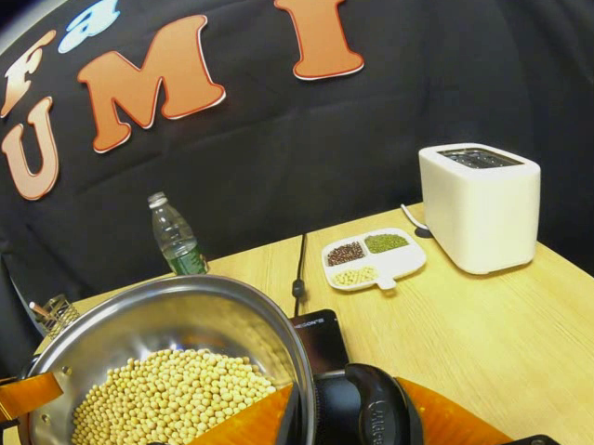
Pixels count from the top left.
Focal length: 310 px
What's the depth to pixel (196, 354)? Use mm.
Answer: 222
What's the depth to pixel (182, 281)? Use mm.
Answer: 227
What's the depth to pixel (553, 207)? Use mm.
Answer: 623
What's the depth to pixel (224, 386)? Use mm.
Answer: 186
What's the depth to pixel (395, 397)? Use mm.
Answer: 96
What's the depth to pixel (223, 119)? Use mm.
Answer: 623
